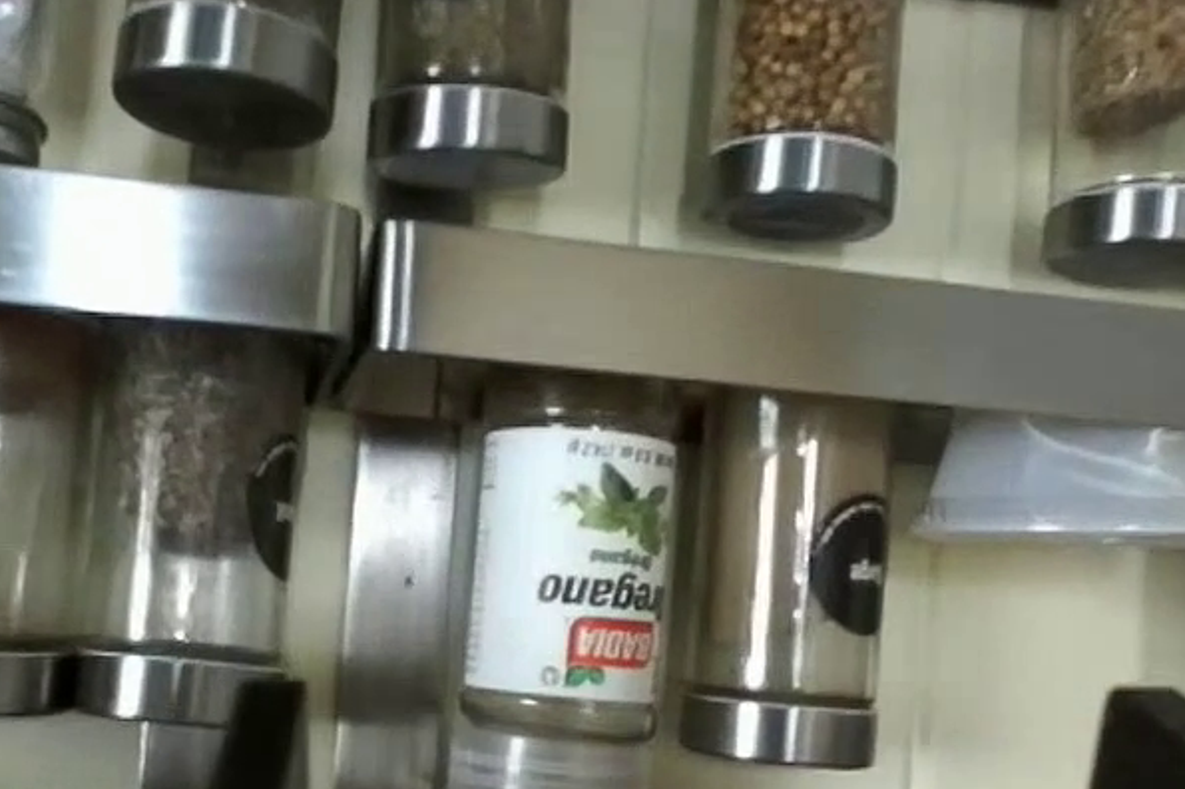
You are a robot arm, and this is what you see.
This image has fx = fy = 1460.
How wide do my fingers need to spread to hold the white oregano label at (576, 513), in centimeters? about 4.2 cm
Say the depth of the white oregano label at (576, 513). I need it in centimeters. about 31.0 cm
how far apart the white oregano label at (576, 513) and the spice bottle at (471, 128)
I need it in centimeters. about 8.4 cm
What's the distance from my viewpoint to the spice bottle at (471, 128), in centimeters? about 30.9 cm
